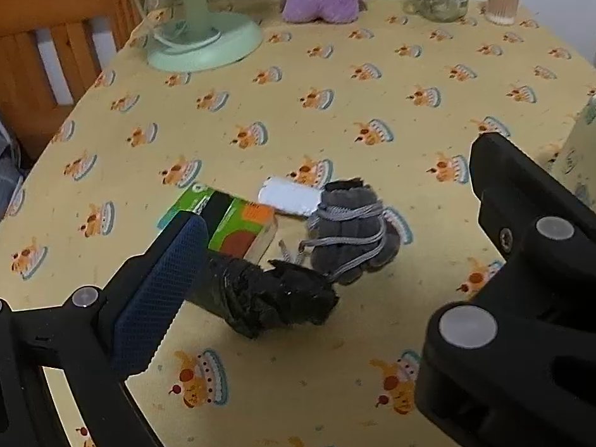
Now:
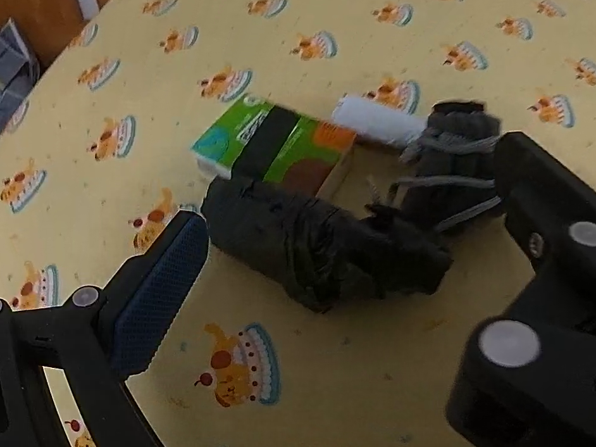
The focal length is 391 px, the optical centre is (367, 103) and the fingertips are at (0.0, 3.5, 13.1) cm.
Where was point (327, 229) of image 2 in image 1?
[244, 277]
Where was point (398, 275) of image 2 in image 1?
[294, 308]
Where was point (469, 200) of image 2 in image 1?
[353, 254]
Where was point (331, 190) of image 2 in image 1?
[259, 252]
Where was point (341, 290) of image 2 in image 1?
[261, 320]
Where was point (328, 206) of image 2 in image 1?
[245, 262]
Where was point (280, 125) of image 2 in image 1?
[219, 205]
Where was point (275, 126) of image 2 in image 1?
[215, 207]
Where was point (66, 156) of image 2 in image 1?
[62, 234]
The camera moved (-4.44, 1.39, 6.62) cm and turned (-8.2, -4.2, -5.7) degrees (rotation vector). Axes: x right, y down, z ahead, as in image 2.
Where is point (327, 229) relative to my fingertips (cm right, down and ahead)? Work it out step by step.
Same point in image 1: (244, 277)
Lens distortion: too large to triangulate
Estimated depth ≈ 13.3 cm
Right of the camera ≈ -1.4 cm
Down from the camera ≈ 4.5 cm
From the fingertips = (right, down, depth) − fingertips = (-1.4, 4.5, 13.3) − (0.0, 3.5, 13.1) = (-1.4, 1.0, 0.2) cm
Would the fingertips close on that exact spot? maybe
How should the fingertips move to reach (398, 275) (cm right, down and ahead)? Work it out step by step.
Same point in image 1: (294, 308)
Lens distortion: too large to triangulate
Estimated depth ≈ 13.1 cm
Right of the camera ≈ 1.1 cm
Down from the camera ≈ 6.2 cm
From the fingertips = (right, down, depth) − fingertips = (1.1, 6.2, 13.1) − (0.0, 3.5, 13.1) = (1.1, 2.7, 0.0) cm
Would the fingertips close on that exact spot? no
